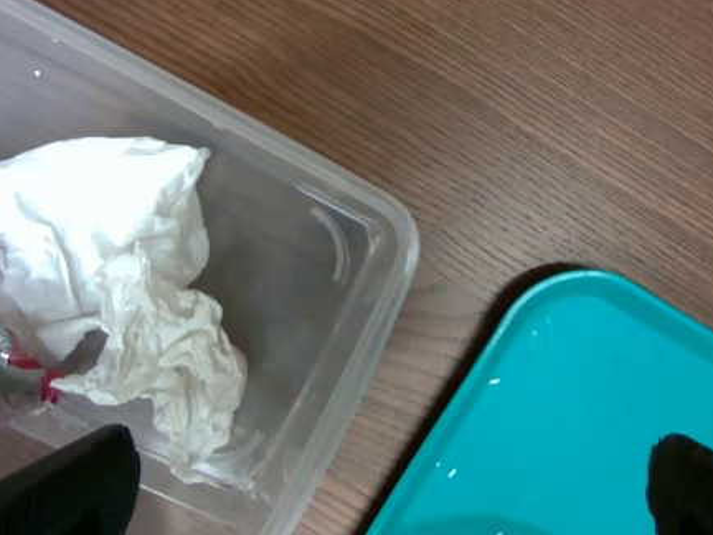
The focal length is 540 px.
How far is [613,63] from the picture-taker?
271 millimetres

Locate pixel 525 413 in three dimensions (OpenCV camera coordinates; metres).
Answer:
(0.092, 0.079, 0.285)

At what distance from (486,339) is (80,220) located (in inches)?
8.18

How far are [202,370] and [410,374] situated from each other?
0.106 meters

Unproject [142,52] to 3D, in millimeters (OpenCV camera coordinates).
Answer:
(-107, -108, 277)

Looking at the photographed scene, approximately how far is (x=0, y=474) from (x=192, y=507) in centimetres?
10.2

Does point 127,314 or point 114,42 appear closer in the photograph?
point 127,314

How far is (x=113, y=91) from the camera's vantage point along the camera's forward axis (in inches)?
10.80

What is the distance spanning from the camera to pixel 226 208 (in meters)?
0.278

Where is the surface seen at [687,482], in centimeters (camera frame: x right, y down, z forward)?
(5.2, 3.4, 8.0)

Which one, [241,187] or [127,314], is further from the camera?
[241,187]

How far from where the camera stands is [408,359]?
28.8 cm

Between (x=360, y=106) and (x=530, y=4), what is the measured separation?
0.103 m

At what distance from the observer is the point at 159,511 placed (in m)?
0.298

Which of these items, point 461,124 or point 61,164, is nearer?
point 61,164

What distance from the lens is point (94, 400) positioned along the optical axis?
26.0cm

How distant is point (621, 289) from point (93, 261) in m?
0.259

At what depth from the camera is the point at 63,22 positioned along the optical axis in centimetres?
27.4

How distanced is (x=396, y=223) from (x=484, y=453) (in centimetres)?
16.9

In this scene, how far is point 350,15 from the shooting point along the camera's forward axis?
0.894ft

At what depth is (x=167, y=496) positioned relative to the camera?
295 millimetres
